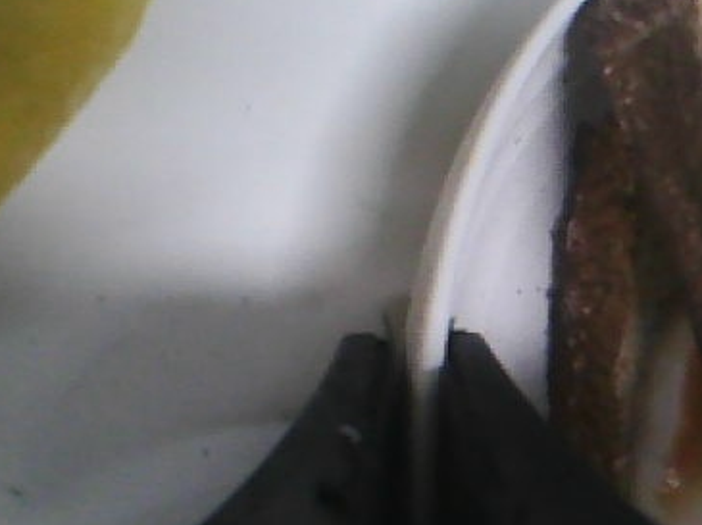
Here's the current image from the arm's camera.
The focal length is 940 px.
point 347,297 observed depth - 147 millimeters
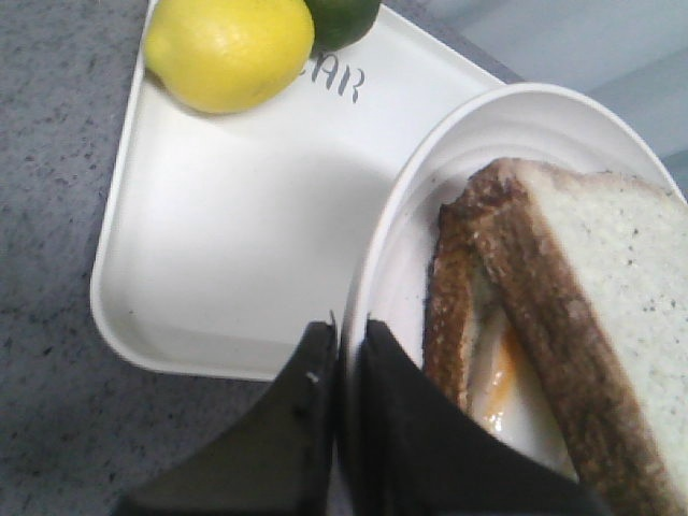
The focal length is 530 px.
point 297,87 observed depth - 327 millimeters
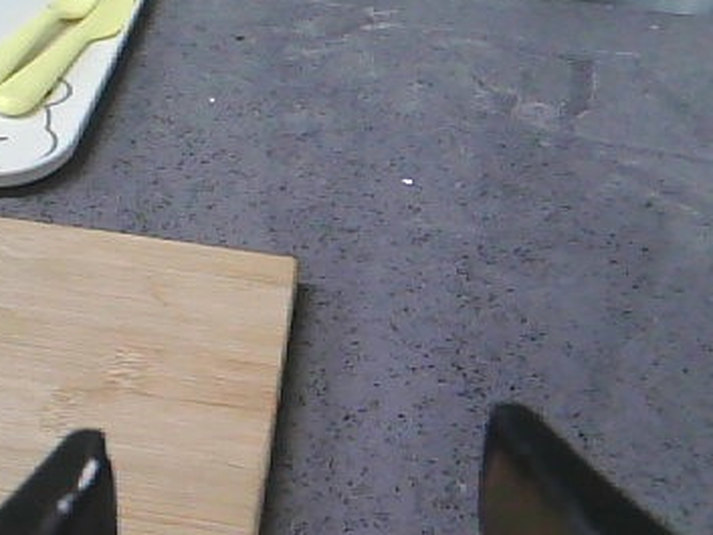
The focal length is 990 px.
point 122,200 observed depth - 441 millimeters
